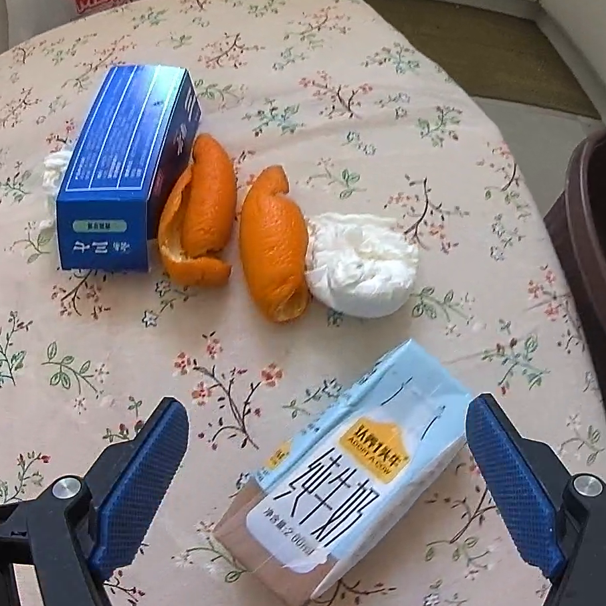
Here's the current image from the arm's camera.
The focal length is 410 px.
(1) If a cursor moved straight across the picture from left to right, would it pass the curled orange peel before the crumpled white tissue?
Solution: yes
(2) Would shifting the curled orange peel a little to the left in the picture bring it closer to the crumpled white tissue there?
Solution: no
